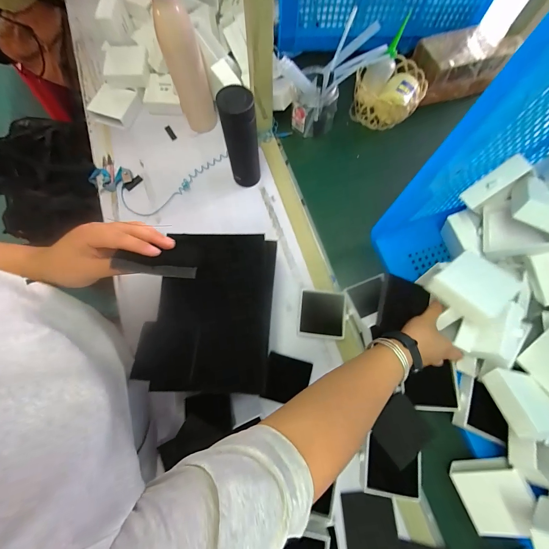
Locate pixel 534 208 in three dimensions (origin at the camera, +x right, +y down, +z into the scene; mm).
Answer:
(378, -96, 407)

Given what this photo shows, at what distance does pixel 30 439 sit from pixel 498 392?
0.54 metres

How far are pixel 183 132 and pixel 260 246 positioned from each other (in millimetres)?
425

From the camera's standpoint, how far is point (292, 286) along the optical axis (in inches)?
23.24

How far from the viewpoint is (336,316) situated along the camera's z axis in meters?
0.54

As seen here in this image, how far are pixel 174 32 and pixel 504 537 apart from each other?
1.00 m

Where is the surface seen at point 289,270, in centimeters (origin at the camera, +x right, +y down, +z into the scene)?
(3.2, -0.9, 60.2)

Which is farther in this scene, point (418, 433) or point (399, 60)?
point (399, 60)

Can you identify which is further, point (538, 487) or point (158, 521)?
point (538, 487)

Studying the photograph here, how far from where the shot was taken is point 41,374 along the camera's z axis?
0.23 m

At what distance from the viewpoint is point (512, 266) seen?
49.2 cm

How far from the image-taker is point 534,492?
42.7cm

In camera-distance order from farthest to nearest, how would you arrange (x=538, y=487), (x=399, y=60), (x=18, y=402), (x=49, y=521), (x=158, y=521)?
(x=399, y=60) → (x=538, y=487) → (x=18, y=402) → (x=158, y=521) → (x=49, y=521)

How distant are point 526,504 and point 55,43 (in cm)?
173.5

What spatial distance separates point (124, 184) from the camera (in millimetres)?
655

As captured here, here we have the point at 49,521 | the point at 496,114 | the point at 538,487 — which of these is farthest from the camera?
the point at 538,487

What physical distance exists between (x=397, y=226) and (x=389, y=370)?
1.022 feet

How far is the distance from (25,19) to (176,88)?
725 mm

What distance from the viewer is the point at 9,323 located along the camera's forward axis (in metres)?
0.24

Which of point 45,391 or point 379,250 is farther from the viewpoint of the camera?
point 379,250

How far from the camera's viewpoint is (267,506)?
218mm

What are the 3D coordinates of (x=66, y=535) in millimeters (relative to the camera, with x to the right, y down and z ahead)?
(-110, 138, 148)

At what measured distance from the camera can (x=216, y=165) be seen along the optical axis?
0.68 meters
